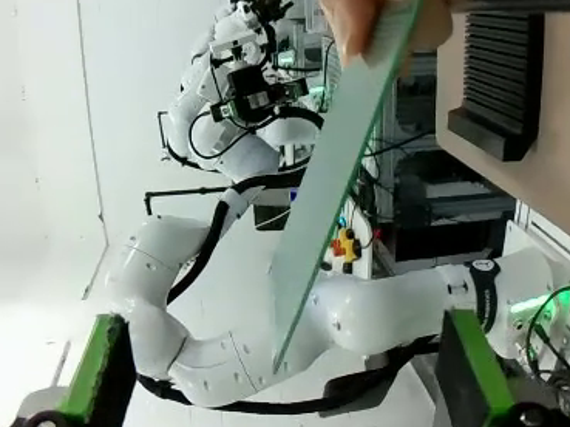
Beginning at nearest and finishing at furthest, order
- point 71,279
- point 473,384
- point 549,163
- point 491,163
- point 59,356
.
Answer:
point 473,384 → point 549,163 → point 491,163 → point 59,356 → point 71,279

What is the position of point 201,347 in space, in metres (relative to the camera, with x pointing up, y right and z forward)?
(-0.213, -0.130, 0.856)

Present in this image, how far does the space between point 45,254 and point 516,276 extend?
5.113 meters

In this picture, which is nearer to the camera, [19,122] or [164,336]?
[164,336]

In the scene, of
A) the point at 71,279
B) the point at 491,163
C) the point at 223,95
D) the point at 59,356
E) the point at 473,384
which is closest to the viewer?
the point at 473,384

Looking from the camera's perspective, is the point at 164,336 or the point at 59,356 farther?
the point at 59,356

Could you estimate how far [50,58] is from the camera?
15.294 feet

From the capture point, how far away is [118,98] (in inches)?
193.81

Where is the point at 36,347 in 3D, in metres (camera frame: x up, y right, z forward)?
(-1.043, -1.865, 3.838)

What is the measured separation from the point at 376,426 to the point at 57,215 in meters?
3.727

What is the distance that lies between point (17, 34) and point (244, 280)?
305.6cm

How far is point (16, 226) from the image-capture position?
5.184 m

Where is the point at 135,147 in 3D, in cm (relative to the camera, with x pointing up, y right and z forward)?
(61.5, -142.9, 513.1)

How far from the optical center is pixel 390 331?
2.685ft

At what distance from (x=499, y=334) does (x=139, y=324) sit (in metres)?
0.589

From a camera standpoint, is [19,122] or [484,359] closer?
[484,359]

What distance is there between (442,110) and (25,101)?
4.771 meters

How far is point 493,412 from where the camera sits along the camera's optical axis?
0.101 m

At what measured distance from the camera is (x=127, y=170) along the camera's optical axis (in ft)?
17.076

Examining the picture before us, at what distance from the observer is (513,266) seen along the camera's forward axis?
2.890ft

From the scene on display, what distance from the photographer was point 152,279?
0.888 m

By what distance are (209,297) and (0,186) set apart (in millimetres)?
2452

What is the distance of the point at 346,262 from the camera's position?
87.54 inches
